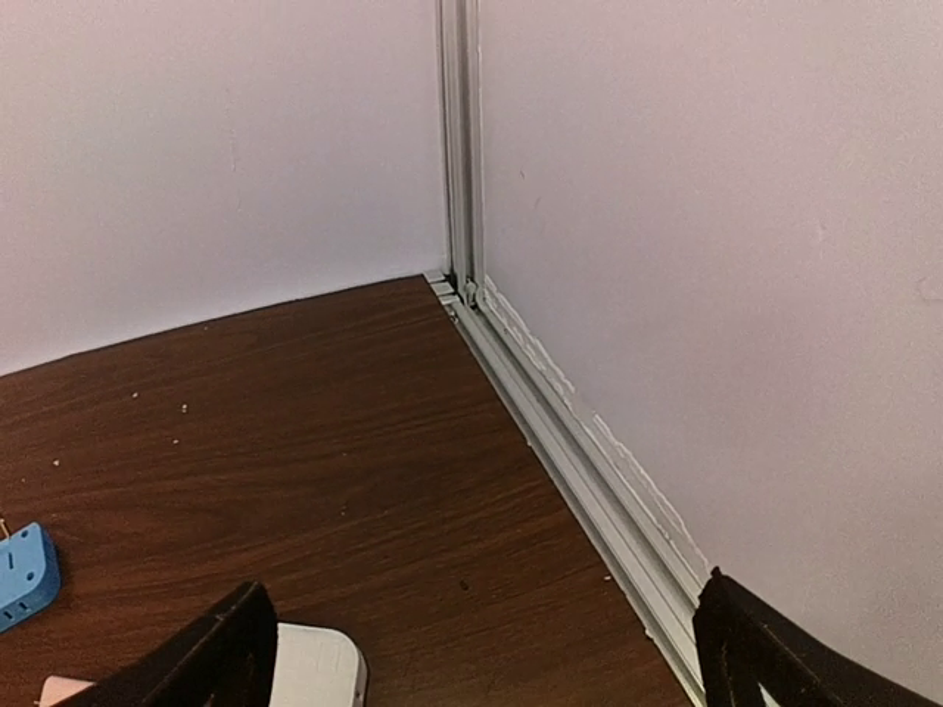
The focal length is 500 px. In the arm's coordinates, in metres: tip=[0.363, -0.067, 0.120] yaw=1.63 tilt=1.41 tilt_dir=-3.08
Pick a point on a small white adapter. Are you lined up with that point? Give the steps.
Small white adapter: at (313, 667)
Spot straight below the gripper: below the image
Error right in the image ≈ -0.072 m
Error up in the image ≈ 0.021 m
Image right, in the arm's axes = (cos(yaw), sin(yaw)) = (cos(1.63), sin(1.63)) = (-0.059, 0.998)
Image up, in the arm's axes = (-sin(yaw), cos(yaw)) = (-0.998, -0.059)
Move = error right × image right + error up × image up = -0.072 × (-0.059, 0.998) + 0.021 × (-0.998, -0.059) = (-0.017, -0.073) m
New position = tip + move = (0.363, -0.067) + (-0.017, -0.073) = (0.346, -0.140) m
Distance to move = √((-0.017)² + (-0.073)²) = 0.075 m
Lined up (within 0.02 m)? 0.075 ≥ 0.02, so no
